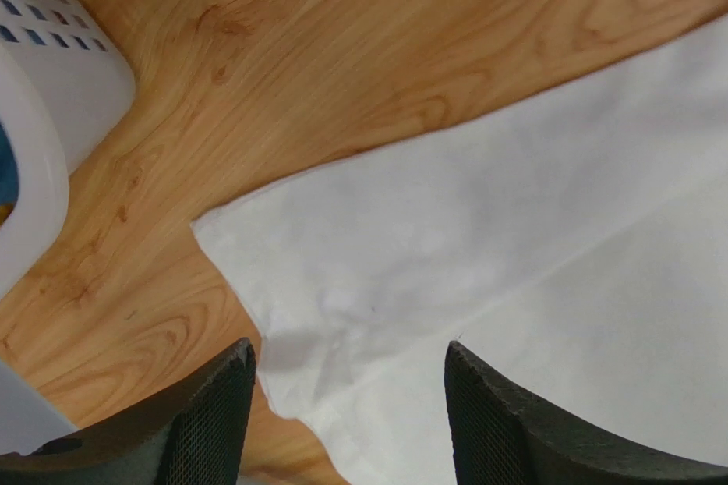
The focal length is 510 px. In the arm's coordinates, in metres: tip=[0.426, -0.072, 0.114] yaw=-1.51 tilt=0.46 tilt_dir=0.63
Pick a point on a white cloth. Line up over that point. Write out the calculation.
White cloth: pixel (595, 232)
Going straight down, the gripper lands at: (404, 230)
Gap right in the image ≈ 0.081 m
Gap up in the image ≈ 0.007 m
Image right, in the arm's axes = (cos(yaw), sin(yaw)) = (cos(-1.51), sin(-1.51)) = (0.061, -0.998)
Image up, in the arm's axes = (-sin(yaw), cos(yaw)) = (0.998, 0.061)
Move = gap right × image right + gap up × image up = 0.081 × (0.061, -0.998) + 0.007 × (0.998, 0.061) = (0.012, -0.080) m
Goal = tip + move = (0.426, -0.072) + (0.012, -0.080) = (0.438, -0.152) m
Distance to move = √(0.012² + (-0.080)²) = 0.081 m
Lined up to begin with (within 0.02 m)? 0.081 ≥ 0.02, so no
